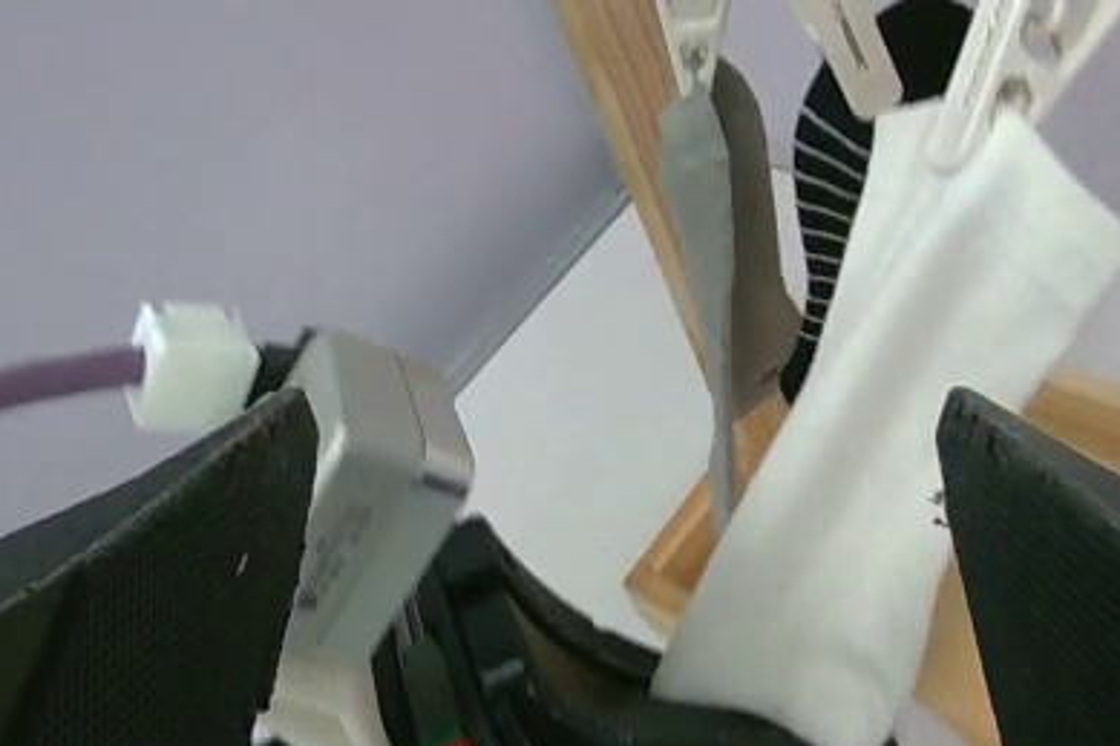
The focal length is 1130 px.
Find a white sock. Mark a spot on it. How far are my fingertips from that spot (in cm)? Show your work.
Where the fingertips would meet: pixel (619, 414), depth ≈ 14.9 cm
White sock: pixel (974, 269), depth ≈ 22.4 cm
Forward = object depth − fingertip depth = 22.4 − 14.9 = 7.5 cm
Right of the fingertips ≈ 7.0 cm
Down from the fingertips ≈ -1.8 cm
Distance = √(forward² + right² + down²) = √(7.5² + 7.0² + (-1.8)²) = 10.4 cm
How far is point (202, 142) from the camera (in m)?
0.715
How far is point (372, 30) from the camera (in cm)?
79.4
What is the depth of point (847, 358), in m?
0.234
